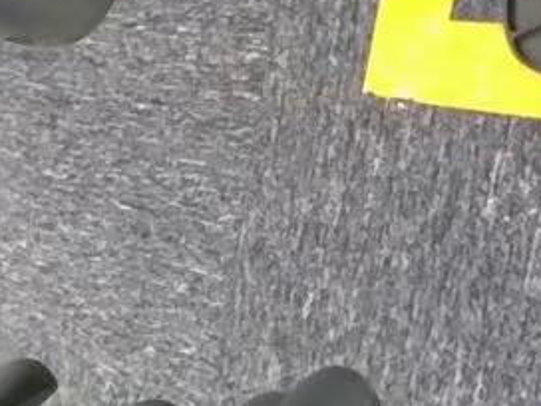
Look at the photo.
Q1. Give a pixel on the grey carpet, and its distance along the optical axis in centimeters.
A1. (488, 279), 79 centimeters

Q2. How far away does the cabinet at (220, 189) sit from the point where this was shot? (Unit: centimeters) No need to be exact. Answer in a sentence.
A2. This image doesn't seem to have a cabinet in it.

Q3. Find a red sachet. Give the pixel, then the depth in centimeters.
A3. I can't find the red sachet in this picture.

